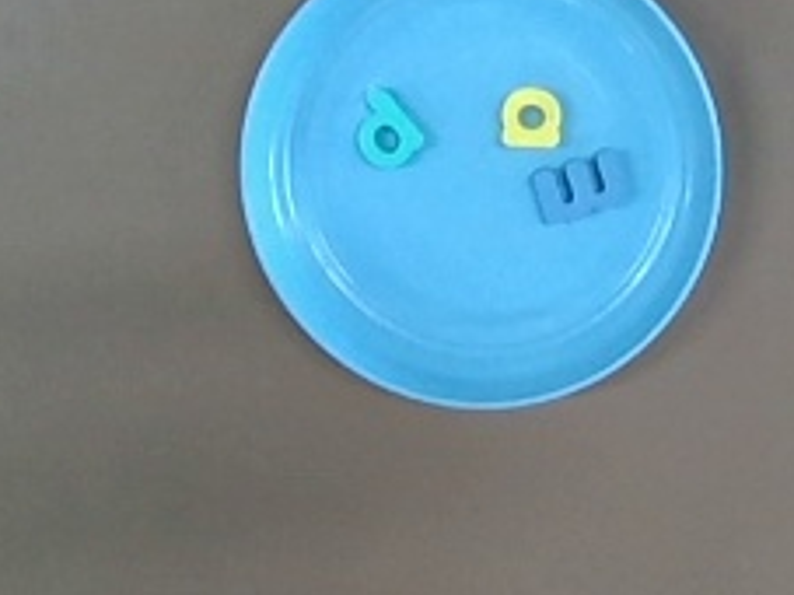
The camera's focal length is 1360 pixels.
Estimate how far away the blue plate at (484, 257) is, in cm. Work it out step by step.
True size ≈ 19.7 cm
Edge pixels: (243, 169), (722, 169)
Apparent size = 722 - 243 = 479 px
Depth = focal length * true size / apparent size = 1360 * 19.7 / 479 = 55.9 cm
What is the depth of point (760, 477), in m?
0.586
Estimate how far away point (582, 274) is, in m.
0.576
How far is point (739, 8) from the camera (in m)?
0.567
